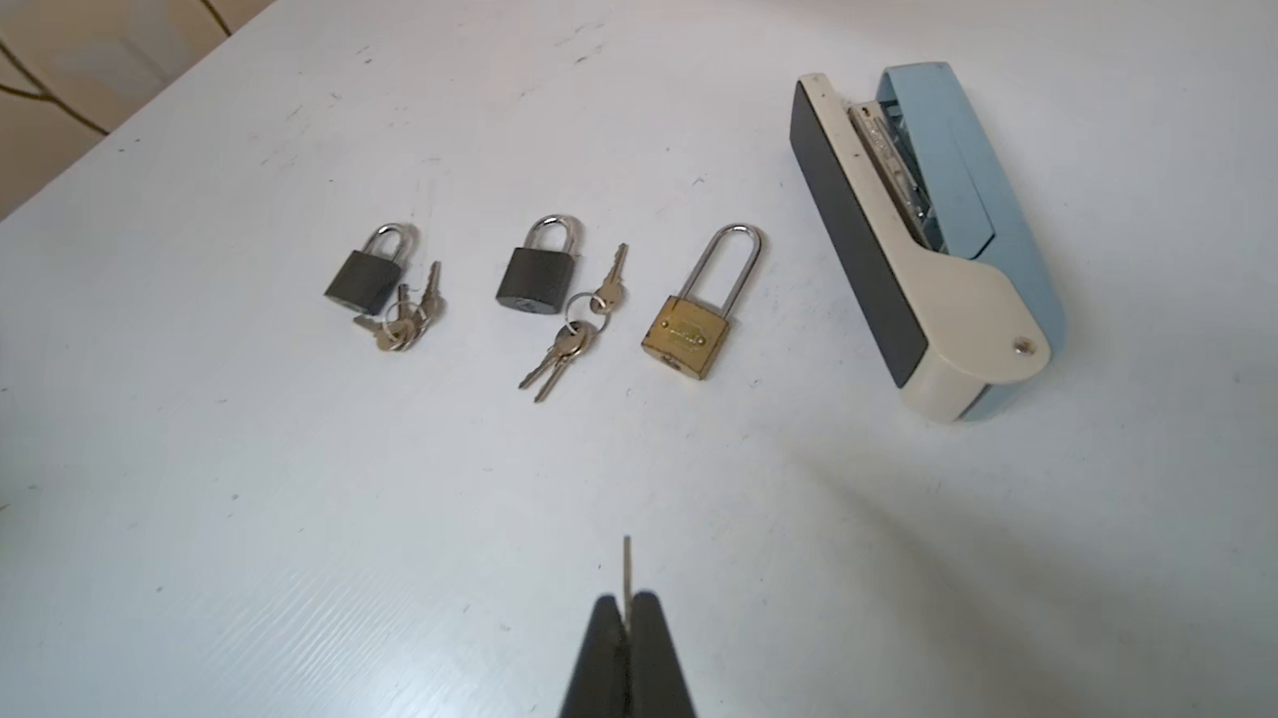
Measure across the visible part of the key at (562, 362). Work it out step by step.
True size ≈ 4.0 cm
Opposite edges: (540, 402), (586, 322)
Size in the image = √((586 - 540)² + (402 - 322)²) = 92 px
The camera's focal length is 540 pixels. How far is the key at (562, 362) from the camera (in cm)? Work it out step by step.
Distance = focal length · true size / size in the image = 540 · 4.0 / 92 = 23.5 cm
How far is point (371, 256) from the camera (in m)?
0.30
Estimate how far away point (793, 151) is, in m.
0.28
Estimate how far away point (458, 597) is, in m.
0.21
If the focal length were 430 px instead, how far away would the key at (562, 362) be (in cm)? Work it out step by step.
Distance = focal length · true size / size in the image = 430 · 4.0 / 92 = 18.7 cm
